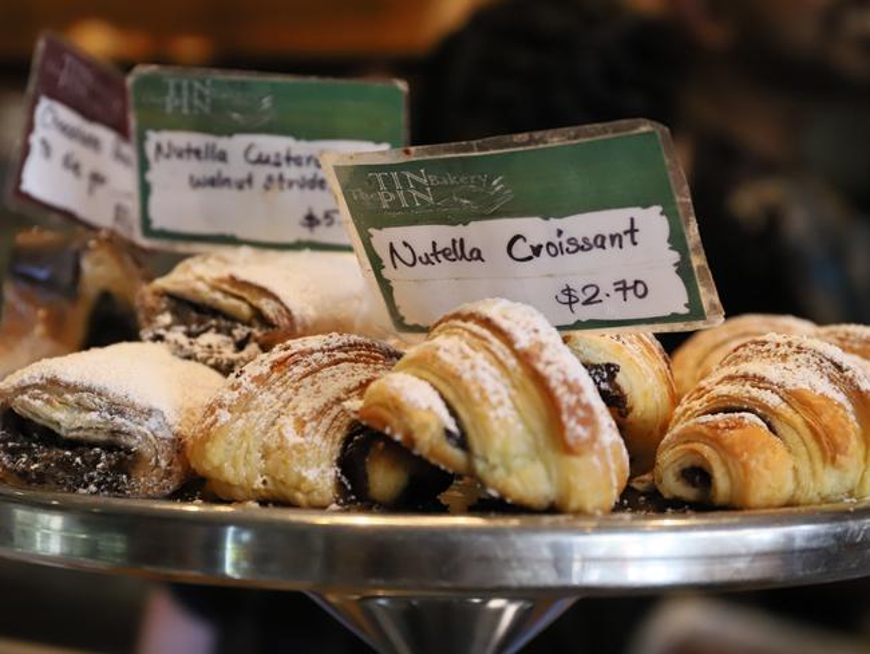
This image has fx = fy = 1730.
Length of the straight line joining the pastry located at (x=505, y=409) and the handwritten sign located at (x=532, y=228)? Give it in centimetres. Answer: 7.3cm
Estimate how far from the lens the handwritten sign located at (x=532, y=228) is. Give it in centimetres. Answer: 56.3cm
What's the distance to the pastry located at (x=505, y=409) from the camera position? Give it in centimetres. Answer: 51.8cm
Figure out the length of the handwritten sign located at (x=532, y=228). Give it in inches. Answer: 4.6in
